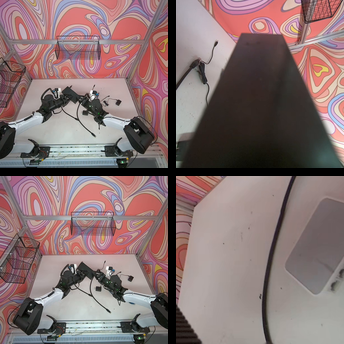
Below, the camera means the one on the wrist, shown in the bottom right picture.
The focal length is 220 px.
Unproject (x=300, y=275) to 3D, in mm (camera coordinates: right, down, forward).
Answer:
(45, 17, 315)

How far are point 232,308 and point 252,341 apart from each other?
0.081 meters

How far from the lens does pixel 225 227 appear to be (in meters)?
0.553

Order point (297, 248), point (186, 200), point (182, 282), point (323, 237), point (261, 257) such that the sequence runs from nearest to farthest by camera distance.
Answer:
point (323, 237) < point (297, 248) < point (261, 257) < point (182, 282) < point (186, 200)

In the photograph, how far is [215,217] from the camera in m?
0.606

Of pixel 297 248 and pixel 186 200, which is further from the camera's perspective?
pixel 186 200

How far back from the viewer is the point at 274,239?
1.302ft

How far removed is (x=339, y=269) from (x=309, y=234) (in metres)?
0.057

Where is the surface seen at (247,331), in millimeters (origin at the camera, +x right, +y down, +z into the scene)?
(-24, 109, 396)

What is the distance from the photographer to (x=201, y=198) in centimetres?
78.1

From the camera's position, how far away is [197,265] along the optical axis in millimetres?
623

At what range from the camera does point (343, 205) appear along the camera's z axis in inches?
11.56

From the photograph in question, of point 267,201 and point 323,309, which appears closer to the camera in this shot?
point 323,309

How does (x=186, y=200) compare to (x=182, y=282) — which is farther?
(x=186, y=200)

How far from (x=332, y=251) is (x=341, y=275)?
0.027 m

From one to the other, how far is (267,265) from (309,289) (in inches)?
4.42

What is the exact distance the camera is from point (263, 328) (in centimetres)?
37.4

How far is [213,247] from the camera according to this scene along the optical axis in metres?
0.573

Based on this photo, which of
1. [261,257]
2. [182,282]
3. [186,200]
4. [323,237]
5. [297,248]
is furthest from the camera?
[186,200]

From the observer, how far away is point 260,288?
15.76 inches

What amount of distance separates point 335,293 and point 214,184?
0.536 m

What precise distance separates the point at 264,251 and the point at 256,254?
1.9cm

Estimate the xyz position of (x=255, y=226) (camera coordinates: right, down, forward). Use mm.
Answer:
(-11, -62, 453)
